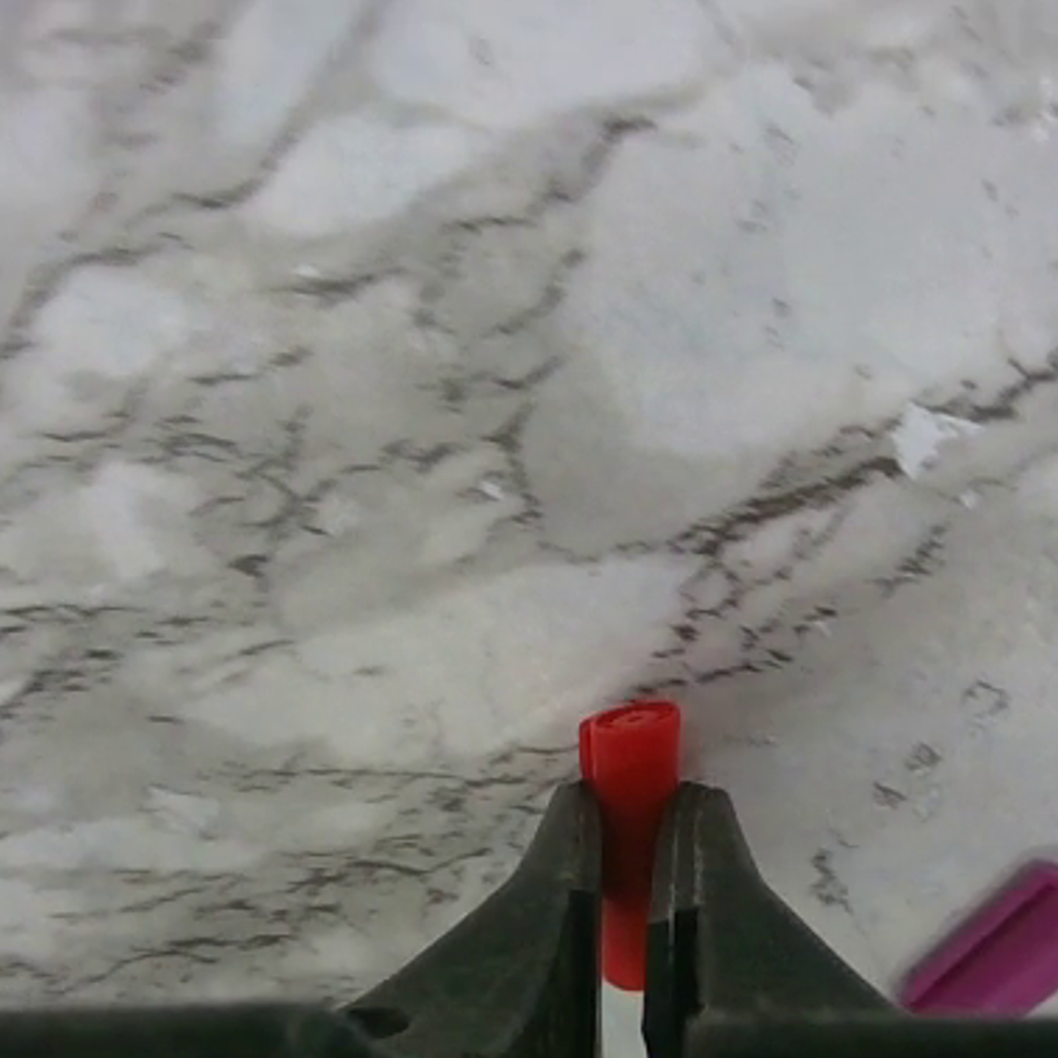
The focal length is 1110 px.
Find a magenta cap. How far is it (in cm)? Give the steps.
Position in the image: (1056, 919)
Edge pixels: (978, 911), (1051, 993)
Apparent size = √((1051 − 978)² + (993 − 911)²) = 110 px
Physical size ≈ 1.5 cm
Distance from the camera = focal length × physical size / apparent size = 1110 × 1.5 / 110 = 15.1 cm
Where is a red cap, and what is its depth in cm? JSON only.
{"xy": [625, 743], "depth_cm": 13.9}
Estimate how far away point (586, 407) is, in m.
0.14
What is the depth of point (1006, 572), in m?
0.14
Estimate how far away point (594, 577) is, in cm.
15.0
